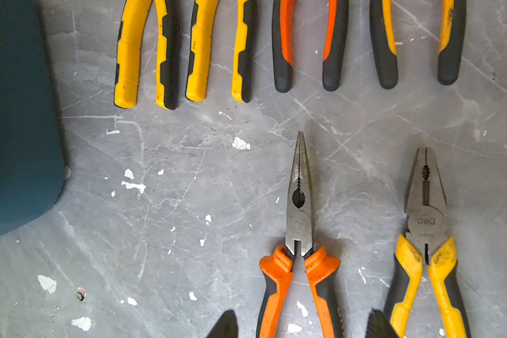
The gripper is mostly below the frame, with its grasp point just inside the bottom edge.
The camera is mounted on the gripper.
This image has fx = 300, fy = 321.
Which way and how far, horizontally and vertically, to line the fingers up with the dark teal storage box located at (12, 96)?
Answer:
21.6 centimetres to the left / 2.5 centimetres up
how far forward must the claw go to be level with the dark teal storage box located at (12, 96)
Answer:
15.7 centimetres
